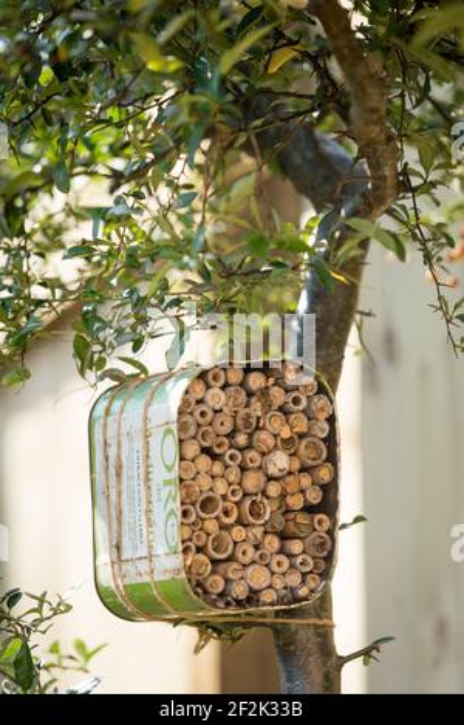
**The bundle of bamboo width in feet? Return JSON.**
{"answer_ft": 0.3}

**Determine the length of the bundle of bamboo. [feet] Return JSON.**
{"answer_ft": 0.5}

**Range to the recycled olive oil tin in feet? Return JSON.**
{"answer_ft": 4.6}

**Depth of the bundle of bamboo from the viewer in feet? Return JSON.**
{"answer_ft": 4.7}

